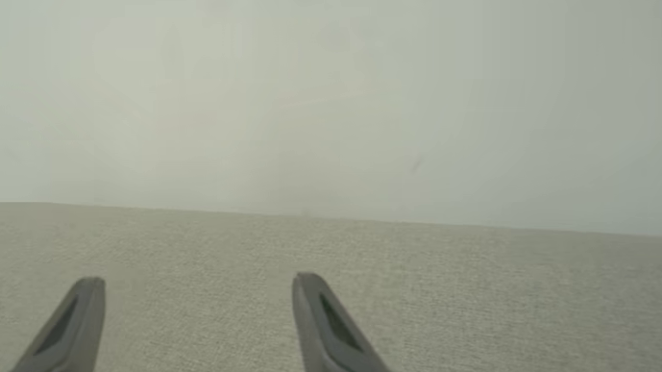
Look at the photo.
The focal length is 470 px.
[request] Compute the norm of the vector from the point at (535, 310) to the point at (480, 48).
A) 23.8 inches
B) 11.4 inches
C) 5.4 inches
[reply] B
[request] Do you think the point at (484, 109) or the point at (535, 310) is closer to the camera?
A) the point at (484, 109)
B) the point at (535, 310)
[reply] B
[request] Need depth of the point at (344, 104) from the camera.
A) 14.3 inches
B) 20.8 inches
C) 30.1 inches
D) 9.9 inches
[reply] B
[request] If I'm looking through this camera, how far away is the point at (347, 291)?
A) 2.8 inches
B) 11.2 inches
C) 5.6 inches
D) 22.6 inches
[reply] B
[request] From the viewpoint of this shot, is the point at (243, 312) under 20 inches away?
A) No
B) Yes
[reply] B
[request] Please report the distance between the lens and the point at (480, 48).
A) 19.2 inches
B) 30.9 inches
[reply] A
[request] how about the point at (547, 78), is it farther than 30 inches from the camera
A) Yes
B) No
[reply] B
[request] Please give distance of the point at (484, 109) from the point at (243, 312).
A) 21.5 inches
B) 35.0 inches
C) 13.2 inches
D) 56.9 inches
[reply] C
